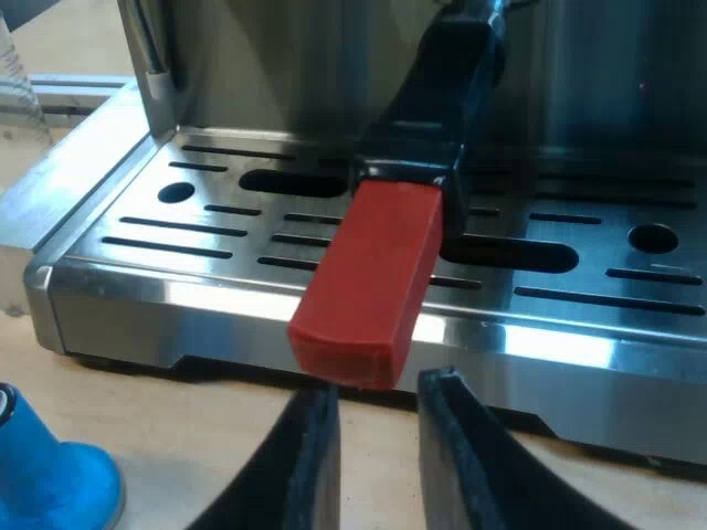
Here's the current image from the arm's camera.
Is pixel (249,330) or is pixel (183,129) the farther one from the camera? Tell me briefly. Pixel (183,129), by depth.
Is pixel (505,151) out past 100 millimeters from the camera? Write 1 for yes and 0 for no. 1
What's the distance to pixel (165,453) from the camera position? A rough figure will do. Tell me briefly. Close to 291 millimeters.
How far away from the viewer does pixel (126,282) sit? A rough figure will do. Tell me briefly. 293 millimeters, roughly.
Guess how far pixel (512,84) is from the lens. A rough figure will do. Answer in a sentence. The depth is 310 millimeters.
